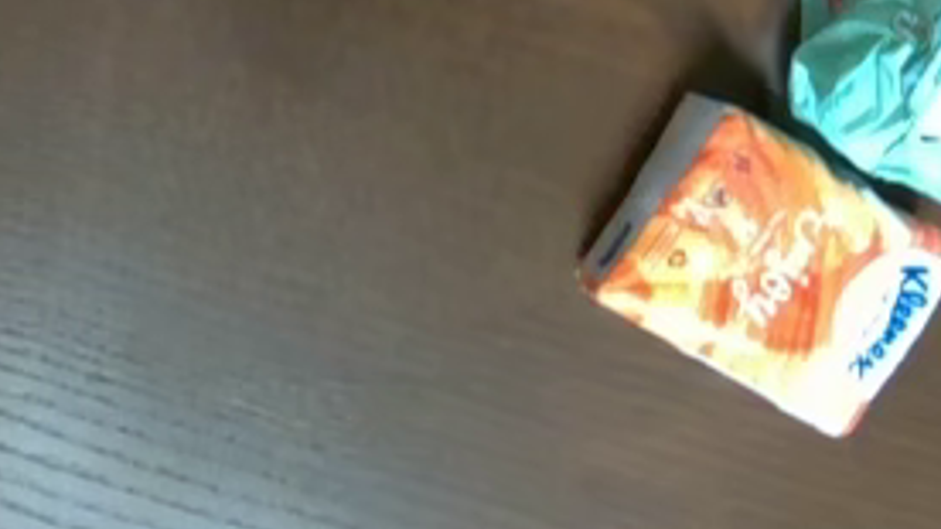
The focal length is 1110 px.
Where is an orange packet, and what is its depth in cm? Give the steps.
Position in the image: (755, 261)
Edge pixels: (635, 185), (907, 348)
Size in pixels = √((907 − 635)² + (348 − 185)²) = 317 px
Real size ≈ 7.3 cm
Distance = focal length × real size / size in pixels = 1110 × 7.3 / 317 = 25.6 cm
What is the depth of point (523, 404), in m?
0.280
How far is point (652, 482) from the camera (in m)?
0.287
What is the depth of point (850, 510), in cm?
29.2
